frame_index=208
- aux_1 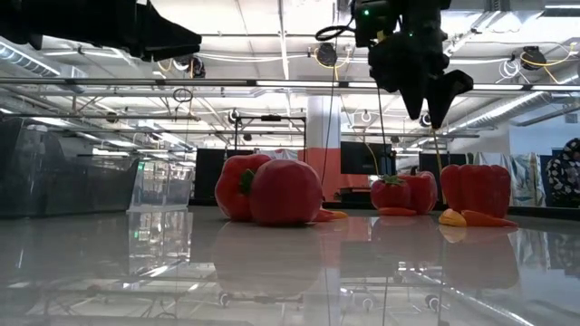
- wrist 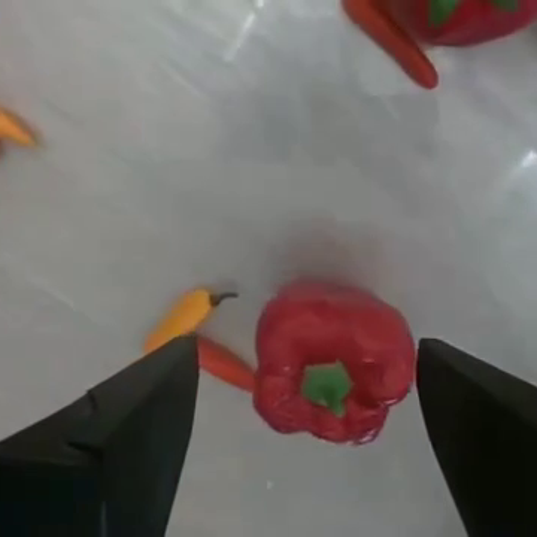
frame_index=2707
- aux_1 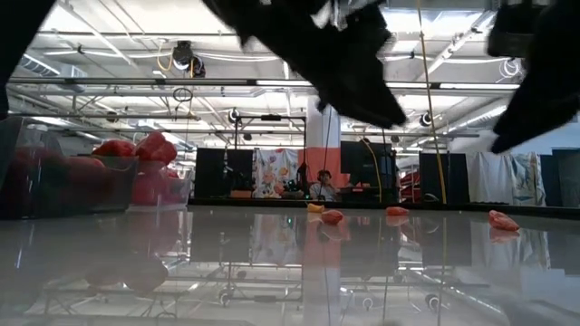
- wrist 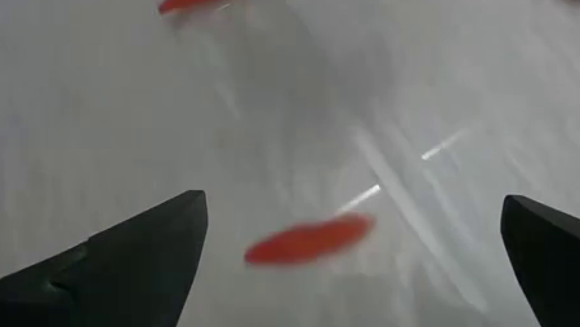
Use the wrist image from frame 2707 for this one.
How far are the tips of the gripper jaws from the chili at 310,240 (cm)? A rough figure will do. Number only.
9

